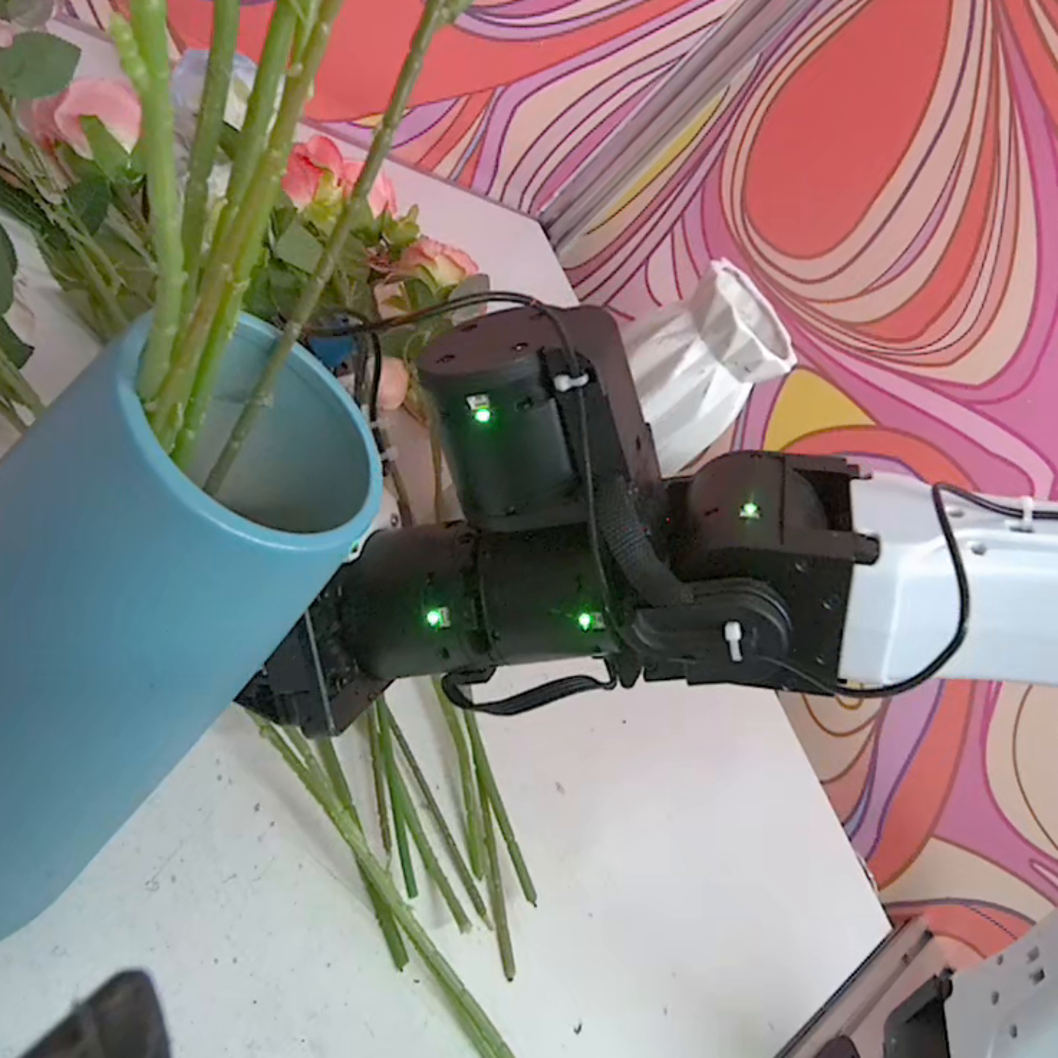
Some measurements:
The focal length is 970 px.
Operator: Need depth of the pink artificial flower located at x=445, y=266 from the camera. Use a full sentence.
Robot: The estimated depth of the pink artificial flower located at x=445, y=266 from the camera is 67 centimeters.
